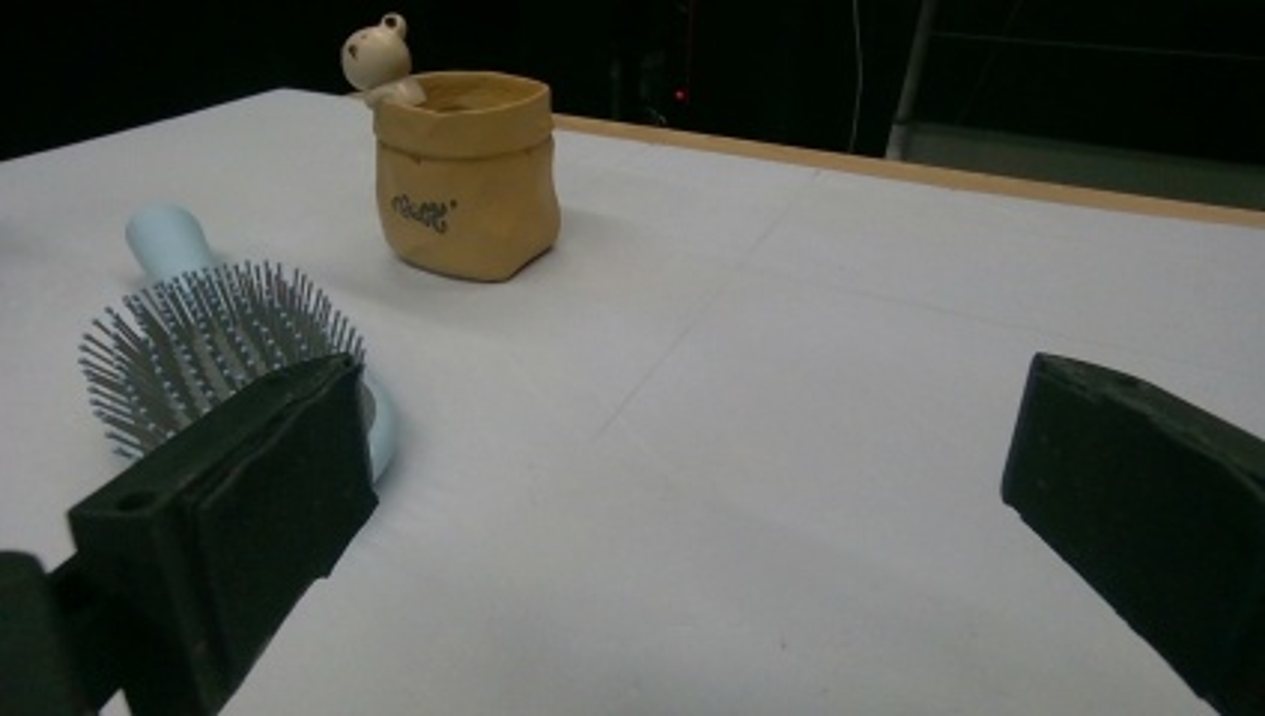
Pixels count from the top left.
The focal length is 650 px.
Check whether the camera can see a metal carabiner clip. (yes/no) No.
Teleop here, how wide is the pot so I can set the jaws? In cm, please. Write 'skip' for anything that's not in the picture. I'd estimate 7.8cm.
